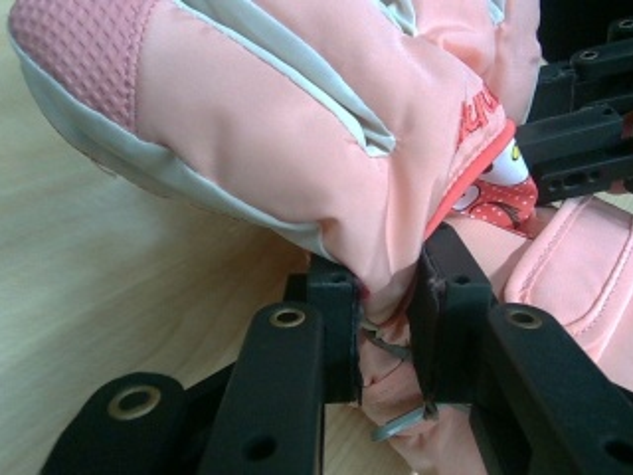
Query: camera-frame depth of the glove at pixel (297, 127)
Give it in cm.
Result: 7cm
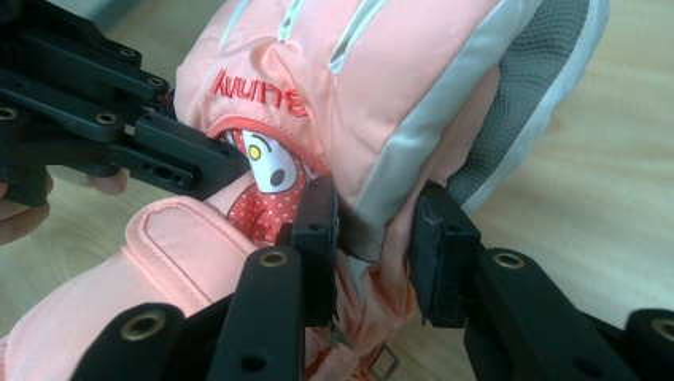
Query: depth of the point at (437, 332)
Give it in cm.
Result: 16cm
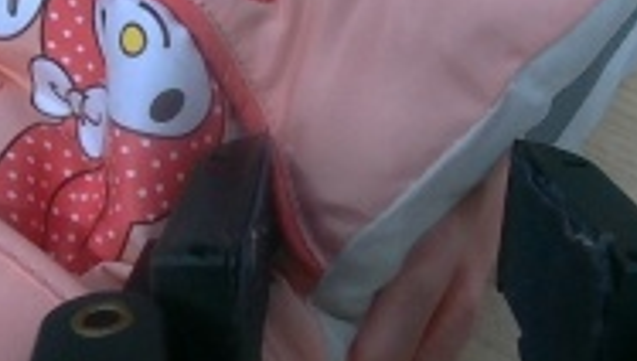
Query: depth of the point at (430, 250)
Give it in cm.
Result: 10cm
